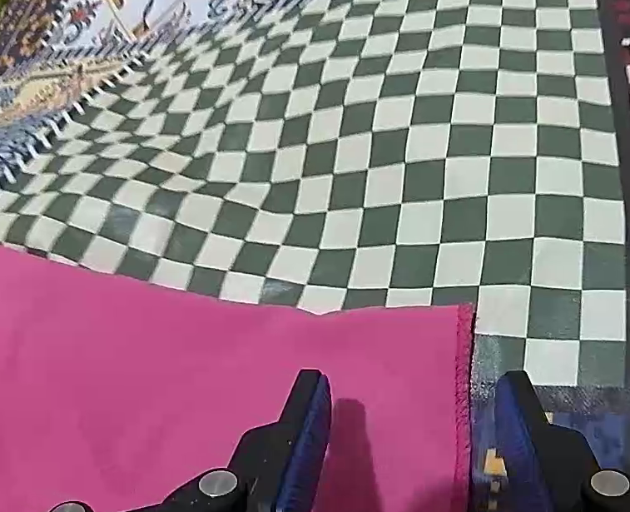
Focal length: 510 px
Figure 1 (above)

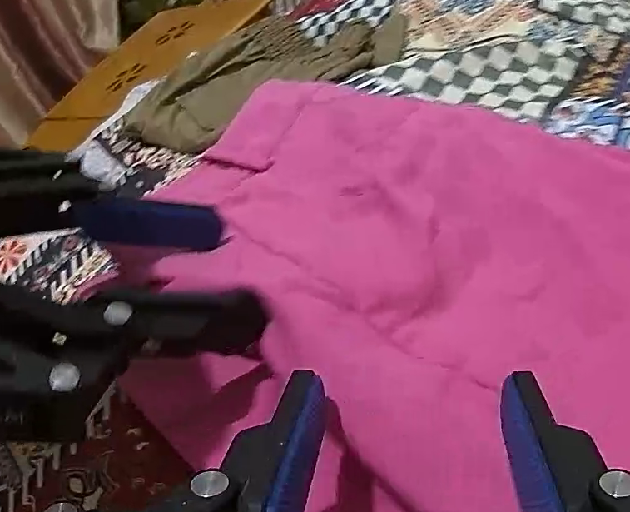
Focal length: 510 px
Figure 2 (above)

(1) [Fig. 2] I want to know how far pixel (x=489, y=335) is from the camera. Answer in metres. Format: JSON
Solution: {"estimate_m": 0.175}
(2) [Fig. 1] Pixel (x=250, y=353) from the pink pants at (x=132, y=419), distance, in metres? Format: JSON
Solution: {"estimate_m": 0.041}
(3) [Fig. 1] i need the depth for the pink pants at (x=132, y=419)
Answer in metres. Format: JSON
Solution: {"estimate_m": 0.139}
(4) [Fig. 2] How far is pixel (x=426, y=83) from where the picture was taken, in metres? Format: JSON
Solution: {"estimate_m": 0.328}
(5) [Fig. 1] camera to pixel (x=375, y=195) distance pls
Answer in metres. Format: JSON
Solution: {"estimate_m": 0.173}
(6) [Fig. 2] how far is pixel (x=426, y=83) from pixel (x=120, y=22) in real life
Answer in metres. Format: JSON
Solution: {"estimate_m": 1.695}
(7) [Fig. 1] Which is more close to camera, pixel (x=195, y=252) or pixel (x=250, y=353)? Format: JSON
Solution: {"estimate": "pixel (x=250, y=353)"}
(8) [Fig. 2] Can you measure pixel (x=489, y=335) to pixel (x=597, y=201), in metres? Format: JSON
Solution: {"estimate_m": 0.083}
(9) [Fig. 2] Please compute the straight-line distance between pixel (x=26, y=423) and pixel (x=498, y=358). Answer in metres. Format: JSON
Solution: {"estimate_m": 0.147}
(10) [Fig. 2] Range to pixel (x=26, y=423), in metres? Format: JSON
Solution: {"estimate_m": 0.098}
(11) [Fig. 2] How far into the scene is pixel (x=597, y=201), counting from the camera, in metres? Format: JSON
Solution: {"estimate_m": 0.199}
